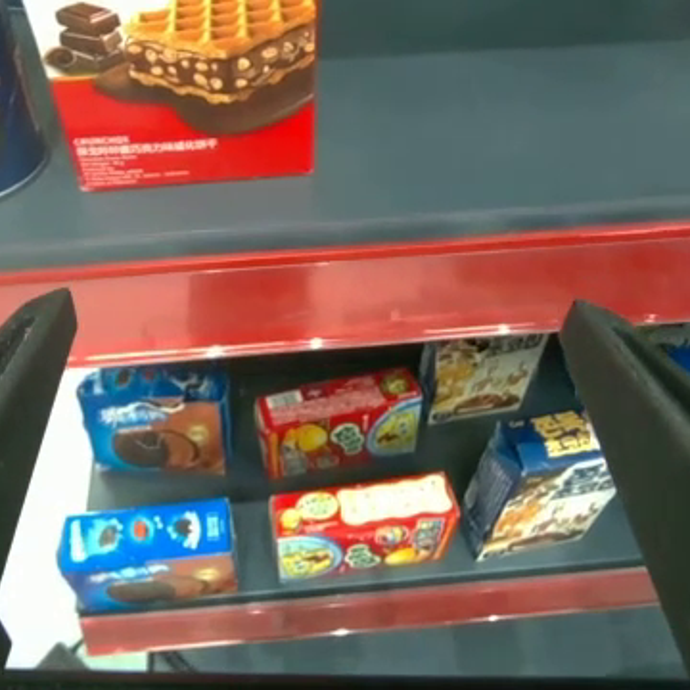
Input: Suppose you stand behind the camera facing the same way. Which shoulder, left or right, is the wafer box @ (181, 75) farther from?
Output: right
Input: If this photo were mirrored side-to-side, on which side of centre would the wafer box @ (181, 75) be: right or left?
Output: right
